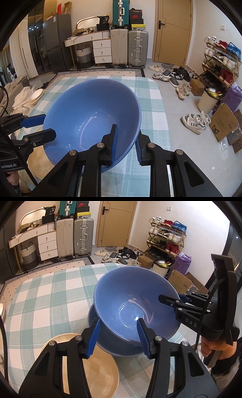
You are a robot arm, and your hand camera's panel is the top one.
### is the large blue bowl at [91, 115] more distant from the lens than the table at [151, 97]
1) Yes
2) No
2

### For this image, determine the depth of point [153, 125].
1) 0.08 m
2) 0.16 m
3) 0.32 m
3

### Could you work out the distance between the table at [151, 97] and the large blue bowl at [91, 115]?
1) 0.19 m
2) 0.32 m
2

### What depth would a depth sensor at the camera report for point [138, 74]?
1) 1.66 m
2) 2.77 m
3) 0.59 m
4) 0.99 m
1

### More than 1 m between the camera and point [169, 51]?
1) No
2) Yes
2

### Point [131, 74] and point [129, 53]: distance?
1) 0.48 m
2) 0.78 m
1

